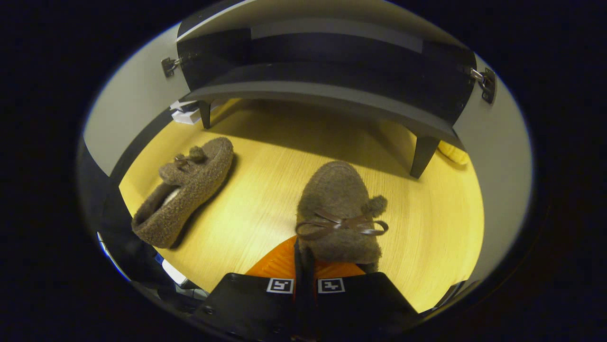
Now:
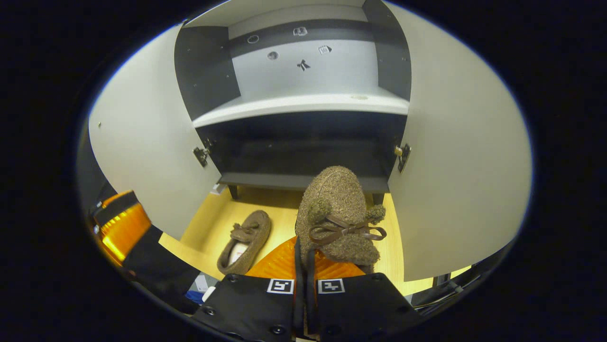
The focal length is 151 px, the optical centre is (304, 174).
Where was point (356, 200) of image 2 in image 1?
moved
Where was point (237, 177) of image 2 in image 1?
[206, 89]
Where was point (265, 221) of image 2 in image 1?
[223, 155]
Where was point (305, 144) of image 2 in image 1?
[320, 62]
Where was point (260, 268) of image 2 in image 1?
on the gripper
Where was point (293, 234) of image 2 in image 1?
[265, 187]
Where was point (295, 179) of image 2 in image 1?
[290, 83]
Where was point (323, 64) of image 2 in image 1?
out of view
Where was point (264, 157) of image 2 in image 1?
[255, 70]
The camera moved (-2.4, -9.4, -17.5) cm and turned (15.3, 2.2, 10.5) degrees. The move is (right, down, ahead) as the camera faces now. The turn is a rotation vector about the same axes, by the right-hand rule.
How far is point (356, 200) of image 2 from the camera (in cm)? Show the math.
Match in image 1: it moved, so can't triangulate
Depth by eye ≈ 13.4 cm
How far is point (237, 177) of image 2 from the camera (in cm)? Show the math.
Match in image 1: (206, 89)
Lens distortion: too large to triangulate
Depth by eye ≈ 39.5 cm
